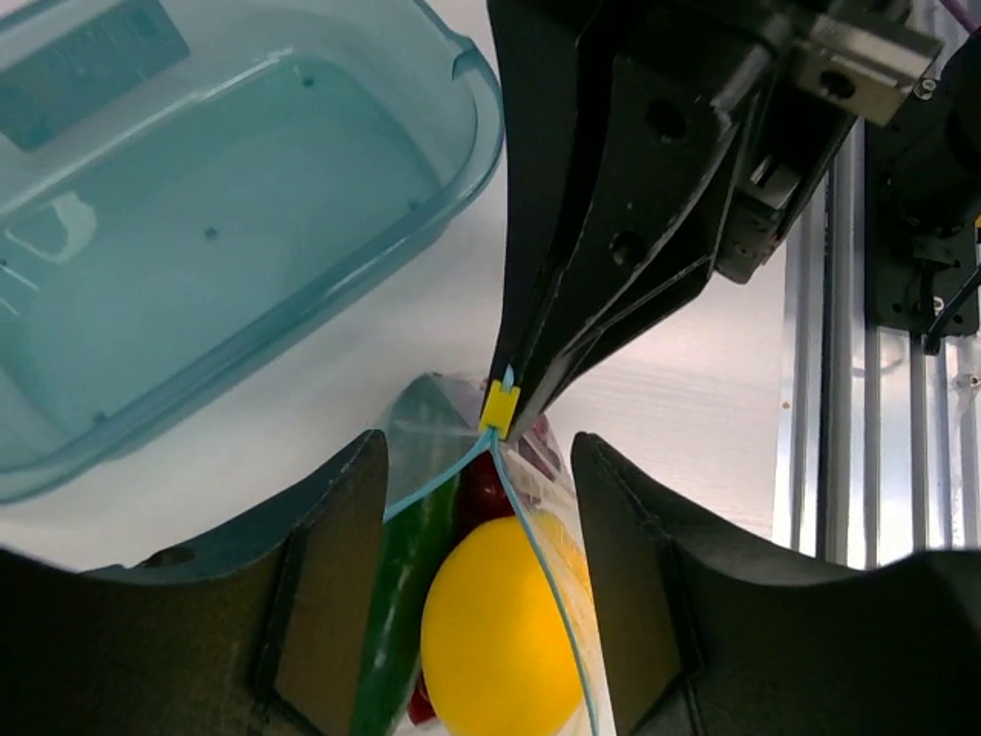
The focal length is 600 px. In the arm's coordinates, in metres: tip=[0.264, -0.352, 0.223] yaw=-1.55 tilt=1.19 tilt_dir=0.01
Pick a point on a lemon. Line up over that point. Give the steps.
Lemon: at (498, 666)
Where the gripper would land: (480, 501)
Error right in the image ≈ 0.008 m
Error up in the image ≈ -0.061 m
Image right, in the arm's axes = (cos(yaw), sin(yaw)) = (cos(-1.55), sin(-1.55)) = (0.021, -1.000)
Image up, in the arm's axes = (-sin(yaw), cos(yaw)) = (1.000, 0.021)
Move = error right × image right + error up × image up = 0.008 × (0.021, -1.000) + (-0.061) × (1.000, 0.021) = (-0.061, -0.009) m
Target = tip + move = (0.264, -0.352) + (-0.061, -0.009) = (0.203, -0.361) m
Distance to move = √((-0.061)² + (-0.009)²) = 0.062 m
Lined up before moving (within 0.02 m)? 0.062 ≥ 0.02, so no
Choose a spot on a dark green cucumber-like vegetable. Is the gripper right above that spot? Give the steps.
Dark green cucumber-like vegetable: at (420, 535)
Where the gripper would land: (480, 501)
Error right in the image ≈ -0.023 m
Error up in the image ≈ -0.016 m
Image right, in the arm's axes = (cos(yaw), sin(yaw)) = (cos(-1.55), sin(-1.55)) = (0.021, -1.000)
Image up, in the arm's axes = (-sin(yaw), cos(yaw)) = (1.000, 0.021)
Move = error right × image right + error up × image up = -0.023 × (0.021, -1.000) + (-0.016) × (1.000, 0.021) = (-0.016, 0.023) m
Target = tip + move = (0.264, -0.352) + (-0.016, 0.023) = (0.248, -0.329) m
Distance to move = √((-0.016)² + 0.023²) = 0.028 m
Lined up (within 0.02 m)? 0.028 ≥ 0.02, so no
